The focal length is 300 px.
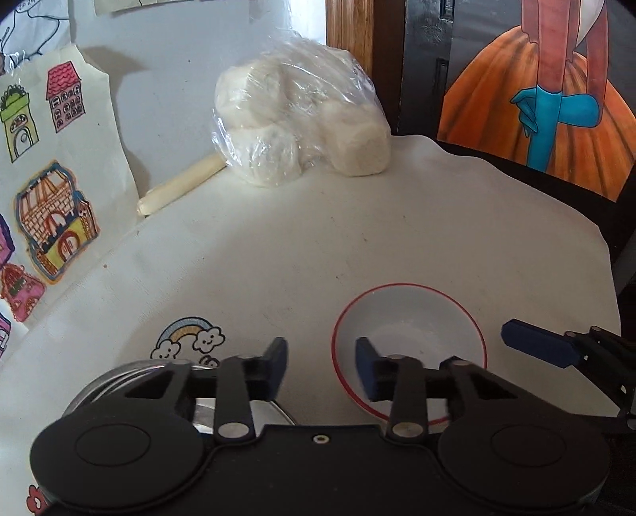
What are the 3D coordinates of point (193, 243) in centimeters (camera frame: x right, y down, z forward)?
(-12.0, -2.9, 26.1)

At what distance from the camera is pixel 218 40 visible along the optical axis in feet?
0.908

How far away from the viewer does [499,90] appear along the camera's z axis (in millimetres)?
485

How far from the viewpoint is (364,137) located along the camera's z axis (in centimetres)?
29.0

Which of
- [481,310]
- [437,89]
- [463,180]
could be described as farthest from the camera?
[437,89]

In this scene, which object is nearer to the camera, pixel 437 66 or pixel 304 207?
pixel 304 207

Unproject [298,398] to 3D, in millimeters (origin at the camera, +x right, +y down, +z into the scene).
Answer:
(-14, 75, 168)

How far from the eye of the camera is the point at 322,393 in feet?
0.561

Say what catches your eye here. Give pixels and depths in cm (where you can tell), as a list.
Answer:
- rainbow sticker [209, 339]: 19.6 cm
- steel bowl [119, 381]
- pale stick [179, 184]: 30.1 cm
- red-rimmed white bowl [409, 337]: 18.5 cm

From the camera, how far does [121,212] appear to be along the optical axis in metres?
0.262

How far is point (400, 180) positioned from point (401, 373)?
0.963 feet

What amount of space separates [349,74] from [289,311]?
0.273m

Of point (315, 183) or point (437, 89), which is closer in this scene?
point (315, 183)

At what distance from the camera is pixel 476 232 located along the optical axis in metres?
0.272

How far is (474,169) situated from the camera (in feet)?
1.180

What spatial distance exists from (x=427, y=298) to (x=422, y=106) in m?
0.607

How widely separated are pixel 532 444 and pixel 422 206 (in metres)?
0.284

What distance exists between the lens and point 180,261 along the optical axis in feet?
0.805
